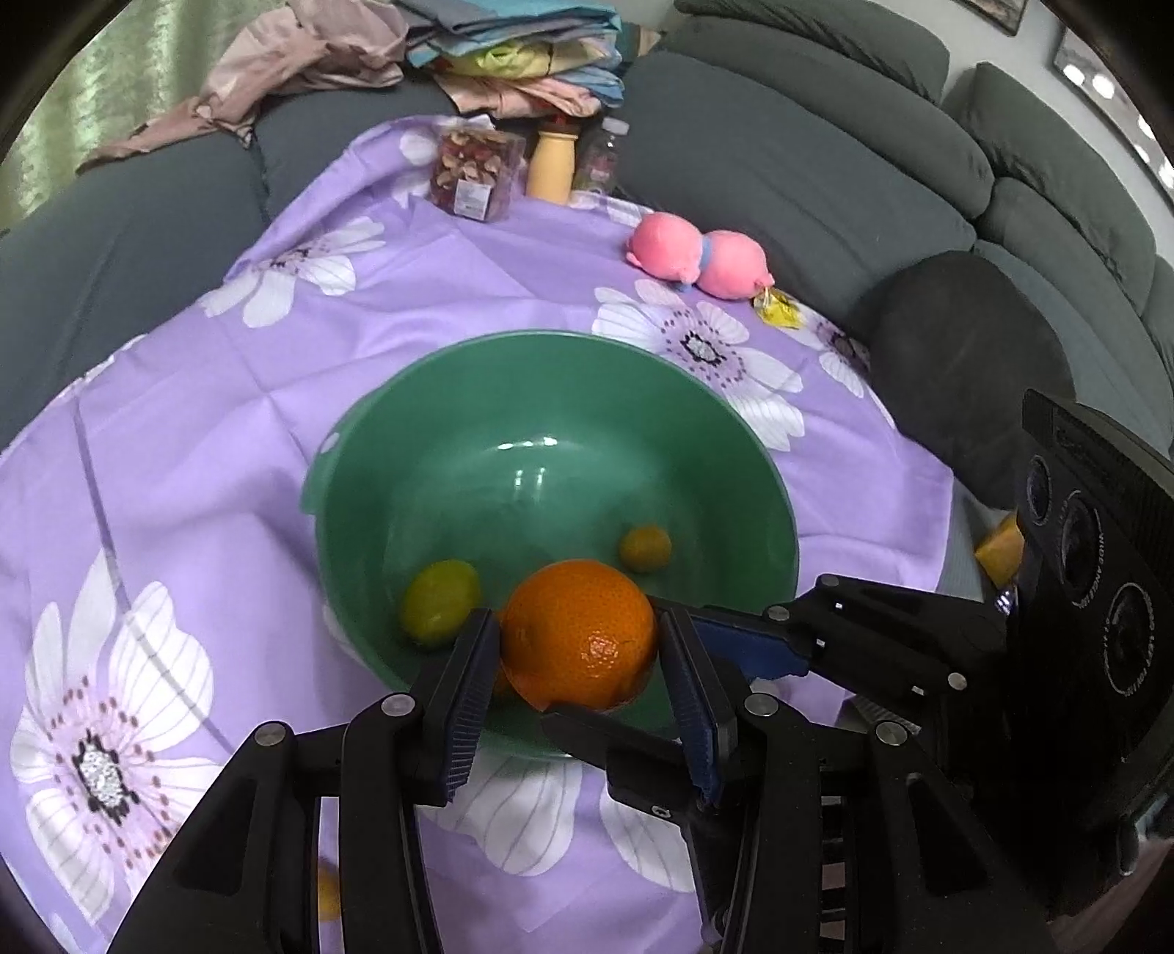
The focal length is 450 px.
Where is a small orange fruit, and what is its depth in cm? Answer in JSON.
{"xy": [644, 547], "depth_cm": 23.5}
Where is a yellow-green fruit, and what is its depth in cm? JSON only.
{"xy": [439, 611], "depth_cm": 18.6}
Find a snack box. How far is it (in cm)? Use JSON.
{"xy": [474, 173], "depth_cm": 41.6}
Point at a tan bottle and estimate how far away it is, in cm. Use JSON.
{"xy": [555, 158], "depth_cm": 51.2}
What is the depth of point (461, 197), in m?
0.440
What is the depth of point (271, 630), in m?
0.164
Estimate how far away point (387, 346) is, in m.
0.289
